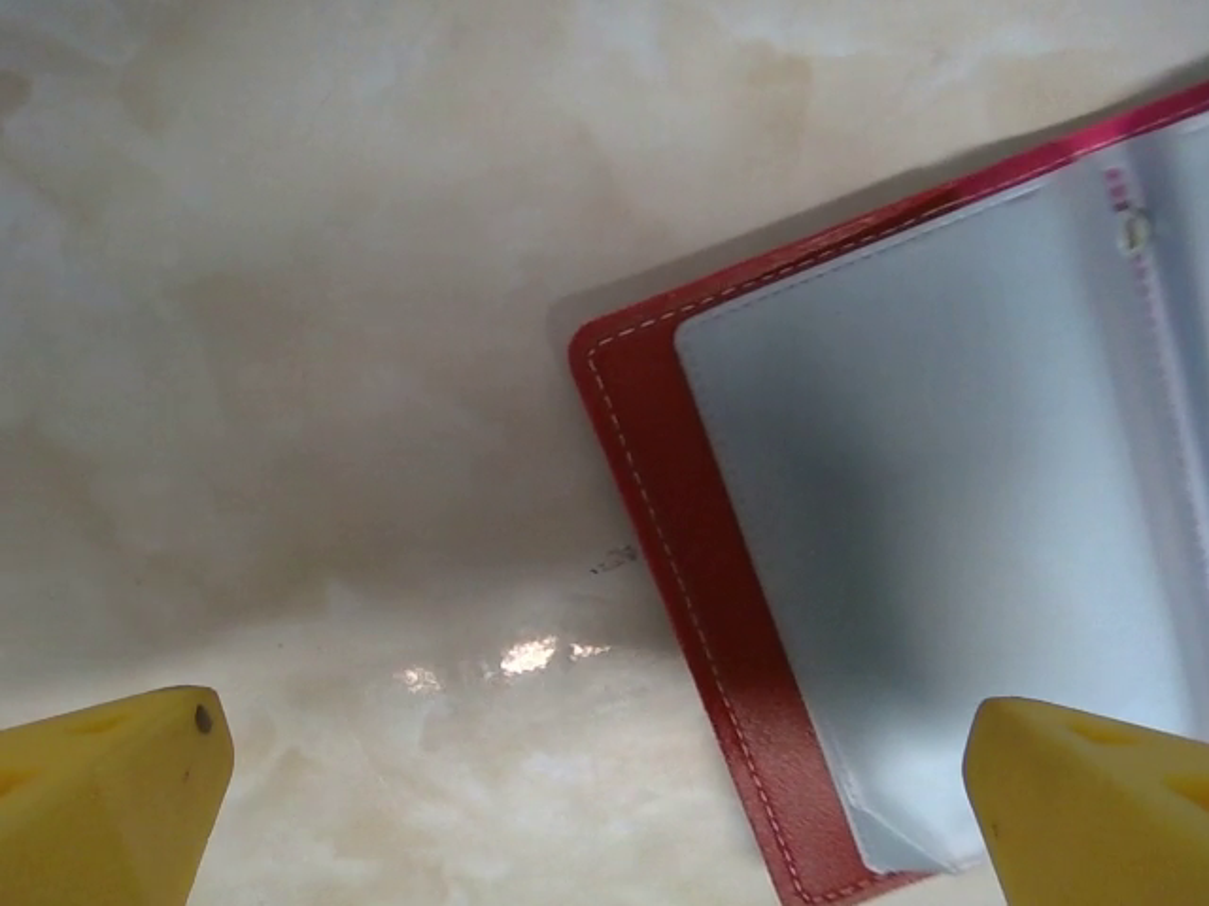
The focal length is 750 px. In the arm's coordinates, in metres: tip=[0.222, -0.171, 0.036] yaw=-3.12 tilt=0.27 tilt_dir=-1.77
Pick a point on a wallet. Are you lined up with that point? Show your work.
Wallet: pixel (903, 442)
Where the gripper would land: (588, 641)
Offset right in the picture: about 0.048 m
Offset up in the picture: about 0.032 m
Picture right, in the arm's axes = (cos(yaw), sin(yaw)) = (cos(-3.12), sin(-3.12)) = (-1.000, -0.022)
Picture up, in the arm's axes = (-sin(yaw), cos(yaw)) = (0.022, -1.000)
Move = offset right * picture right + offset up * picture up = 0.048 * (-1.000, -0.022) + 0.032 * (0.022, -1.000) = (-0.047, -0.033) m
New position = tip + move = (0.222, -0.171) + (-0.047, -0.033) = (0.175, -0.204) m
Distance to move = sqrt((-0.047)^2 + (-0.033)^2) = 0.057 m
Lined up (within 0.02 m)? 0.057 >= 0.02, so no
